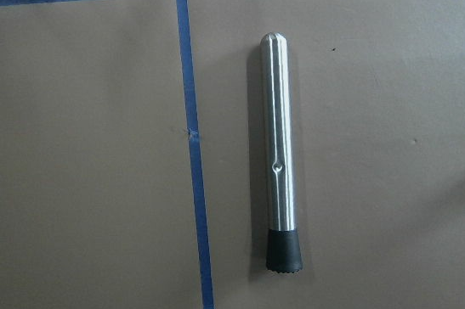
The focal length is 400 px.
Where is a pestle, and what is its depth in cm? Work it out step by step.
Location: (280, 157)
Edge pixels: (268, 33), (284, 273)
Apparent span = √((284 − 268)² + (273 − 33)²) = 241 px
True span ≈ 20.7 cm
Depth = focal length × true span / apparent span = 400 × 20.7 / 241 = 34.4 cm
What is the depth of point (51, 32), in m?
0.350
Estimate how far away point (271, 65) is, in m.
0.351
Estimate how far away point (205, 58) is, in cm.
35.8
